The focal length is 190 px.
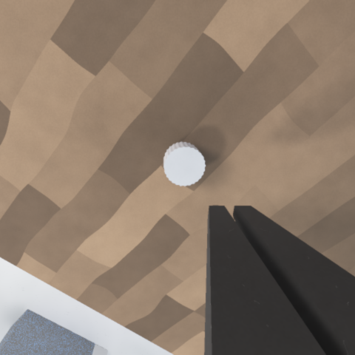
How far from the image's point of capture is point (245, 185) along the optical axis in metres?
0.152

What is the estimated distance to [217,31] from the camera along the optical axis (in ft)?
0.375

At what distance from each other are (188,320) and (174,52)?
9.70 inches

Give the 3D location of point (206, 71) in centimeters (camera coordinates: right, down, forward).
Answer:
(1.8, -6.7, 12.1)

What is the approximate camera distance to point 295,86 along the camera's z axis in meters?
0.129

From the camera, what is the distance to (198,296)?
0.193 m

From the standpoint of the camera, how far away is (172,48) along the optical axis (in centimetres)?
11.5

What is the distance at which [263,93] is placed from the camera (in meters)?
0.129

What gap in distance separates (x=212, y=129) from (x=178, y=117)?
25 millimetres

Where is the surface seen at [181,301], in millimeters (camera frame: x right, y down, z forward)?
(3, 126, 194)

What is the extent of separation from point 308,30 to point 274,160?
79mm

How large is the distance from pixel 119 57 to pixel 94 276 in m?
0.185

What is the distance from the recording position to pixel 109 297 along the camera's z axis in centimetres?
18.5

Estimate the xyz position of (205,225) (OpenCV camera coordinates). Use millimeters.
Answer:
(22, 40, 163)

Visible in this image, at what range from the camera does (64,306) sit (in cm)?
127.2

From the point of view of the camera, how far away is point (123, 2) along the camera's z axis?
10.4 centimetres

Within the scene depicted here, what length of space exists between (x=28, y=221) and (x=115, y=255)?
80mm
